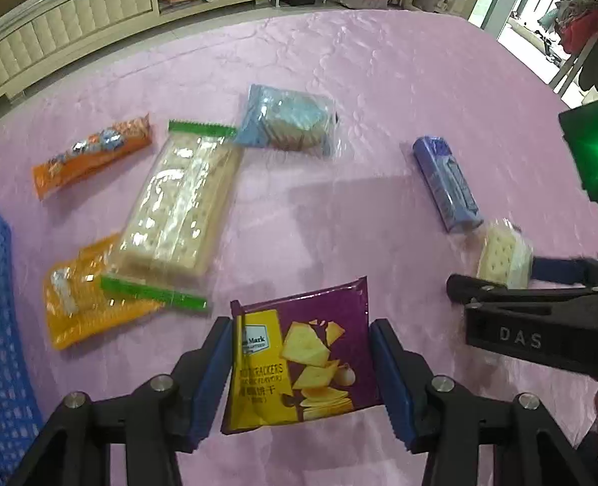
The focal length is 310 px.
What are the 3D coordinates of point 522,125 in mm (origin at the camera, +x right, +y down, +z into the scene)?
(255, -134, 265)

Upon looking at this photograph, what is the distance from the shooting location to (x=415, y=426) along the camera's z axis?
0.062 m

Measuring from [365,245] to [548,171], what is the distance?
238 mm

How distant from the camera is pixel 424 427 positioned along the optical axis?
61mm

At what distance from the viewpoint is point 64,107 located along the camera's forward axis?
218 millimetres

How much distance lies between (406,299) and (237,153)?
141 millimetres

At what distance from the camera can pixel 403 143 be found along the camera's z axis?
221mm

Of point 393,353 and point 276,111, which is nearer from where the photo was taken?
point 393,353

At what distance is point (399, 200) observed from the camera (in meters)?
0.195

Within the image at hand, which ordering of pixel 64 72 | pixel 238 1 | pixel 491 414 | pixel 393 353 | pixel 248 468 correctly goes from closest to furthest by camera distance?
pixel 491 414 < pixel 393 353 < pixel 248 468 < pixel 64 72 < pixel 238 1

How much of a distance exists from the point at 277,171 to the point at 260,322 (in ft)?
0.384

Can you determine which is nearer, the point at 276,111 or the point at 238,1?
the point at 276,111

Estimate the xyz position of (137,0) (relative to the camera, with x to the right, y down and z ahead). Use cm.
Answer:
(-71.0, -106.3, 89.8)

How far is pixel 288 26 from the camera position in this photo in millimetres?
300

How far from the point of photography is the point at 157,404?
0.063m

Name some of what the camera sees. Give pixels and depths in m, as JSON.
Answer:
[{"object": "pink tablecloth", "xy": [396, 106], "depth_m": 0.243}]

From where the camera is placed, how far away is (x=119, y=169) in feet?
0.614
